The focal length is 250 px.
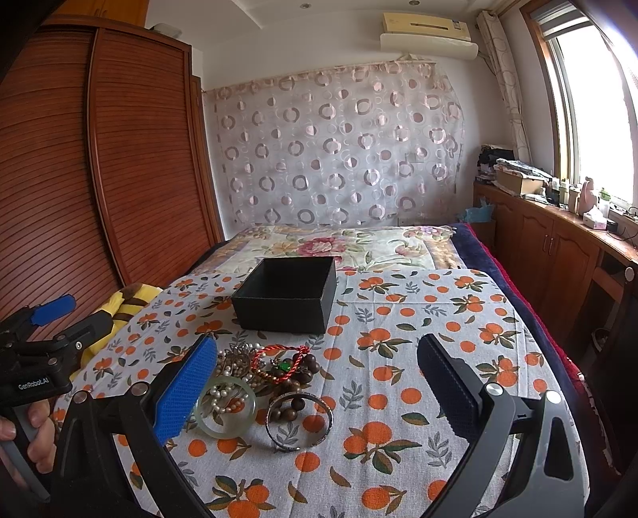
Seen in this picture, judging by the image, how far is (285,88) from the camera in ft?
5.74

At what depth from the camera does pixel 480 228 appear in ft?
5.10

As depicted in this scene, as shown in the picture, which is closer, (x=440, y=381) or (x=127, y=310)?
(x=440, y=381)

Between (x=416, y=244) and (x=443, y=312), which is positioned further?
(x=416, y=244)

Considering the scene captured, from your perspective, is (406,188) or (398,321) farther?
(406,188)

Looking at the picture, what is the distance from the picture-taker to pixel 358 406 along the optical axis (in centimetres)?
21.3

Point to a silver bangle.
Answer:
[299,422]

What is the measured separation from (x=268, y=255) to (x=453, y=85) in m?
2.14

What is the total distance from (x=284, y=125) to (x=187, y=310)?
202.4 cm

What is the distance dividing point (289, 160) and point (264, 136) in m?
0.34

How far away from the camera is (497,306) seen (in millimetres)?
306

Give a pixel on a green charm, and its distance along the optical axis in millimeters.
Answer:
[284, 366], 253 millimeters

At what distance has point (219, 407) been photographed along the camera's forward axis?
0.713 feet

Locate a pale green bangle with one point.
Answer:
(225, 407)

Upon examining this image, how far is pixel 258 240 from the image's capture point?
1.45 meters

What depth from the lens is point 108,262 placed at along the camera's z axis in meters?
0.72

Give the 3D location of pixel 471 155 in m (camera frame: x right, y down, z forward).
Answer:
(1.388, -1.022, 1.728)

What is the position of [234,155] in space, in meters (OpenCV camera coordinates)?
(-0.803, -1.093, 2.092)

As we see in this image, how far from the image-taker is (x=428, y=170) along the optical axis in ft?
6.15

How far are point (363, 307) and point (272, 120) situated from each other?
2.13m

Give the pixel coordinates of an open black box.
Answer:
(285,295)
